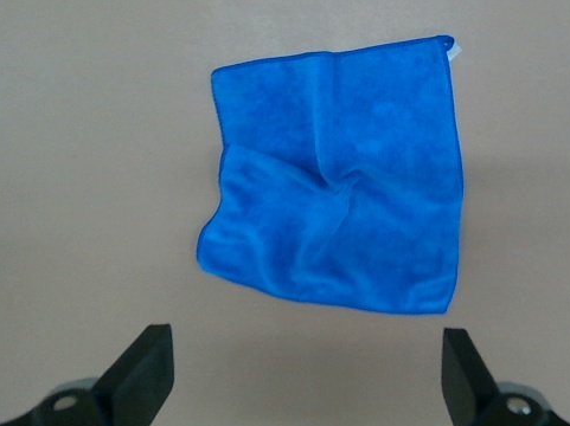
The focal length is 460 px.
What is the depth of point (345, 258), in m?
0.49
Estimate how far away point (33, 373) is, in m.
0.52
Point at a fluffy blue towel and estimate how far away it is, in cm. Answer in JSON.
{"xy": [340, 178], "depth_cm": 46.3}
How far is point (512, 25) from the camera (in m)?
0.45
